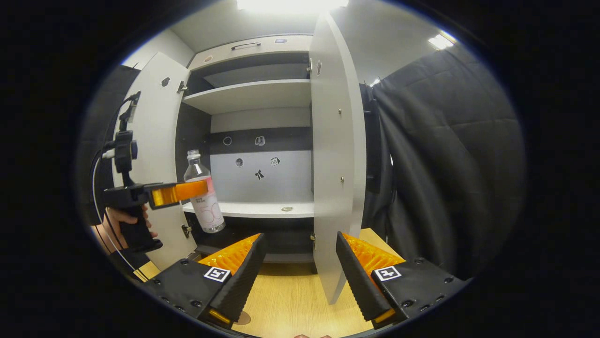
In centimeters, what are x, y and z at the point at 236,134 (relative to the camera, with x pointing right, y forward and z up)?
(-27.8, 58.3, 18.6)

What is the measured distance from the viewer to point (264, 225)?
25.58 inches

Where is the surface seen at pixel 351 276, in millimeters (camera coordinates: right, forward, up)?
(38, 82, -89)

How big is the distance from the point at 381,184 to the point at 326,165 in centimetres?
79.2

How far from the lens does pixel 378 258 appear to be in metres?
0.084

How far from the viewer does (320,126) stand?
29.6cm

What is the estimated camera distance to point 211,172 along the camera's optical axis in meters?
0.597

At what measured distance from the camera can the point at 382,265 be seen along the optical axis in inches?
2.93

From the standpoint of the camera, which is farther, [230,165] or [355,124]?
[230,165]

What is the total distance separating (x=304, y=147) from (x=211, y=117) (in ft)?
1.521

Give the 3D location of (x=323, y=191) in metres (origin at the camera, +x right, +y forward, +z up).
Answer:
(0.047, 0.298, -0.043)

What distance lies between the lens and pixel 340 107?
0.174 m

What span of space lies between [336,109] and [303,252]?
525 millimetres

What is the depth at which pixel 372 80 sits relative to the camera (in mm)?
1040

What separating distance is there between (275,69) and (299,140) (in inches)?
13.89

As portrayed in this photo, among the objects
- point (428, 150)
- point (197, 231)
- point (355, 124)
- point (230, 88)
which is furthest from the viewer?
point (428, 150)

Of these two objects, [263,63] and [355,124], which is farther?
[263,63]

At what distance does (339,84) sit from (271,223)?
2.216 feet

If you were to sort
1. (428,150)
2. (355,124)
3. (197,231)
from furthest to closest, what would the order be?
(428,150)
(197,231)
(355,124)

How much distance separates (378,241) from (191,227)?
2.832 feet

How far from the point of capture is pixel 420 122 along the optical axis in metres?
0.596

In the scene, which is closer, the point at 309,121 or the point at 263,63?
the point at 263,63

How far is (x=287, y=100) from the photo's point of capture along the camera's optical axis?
502mm
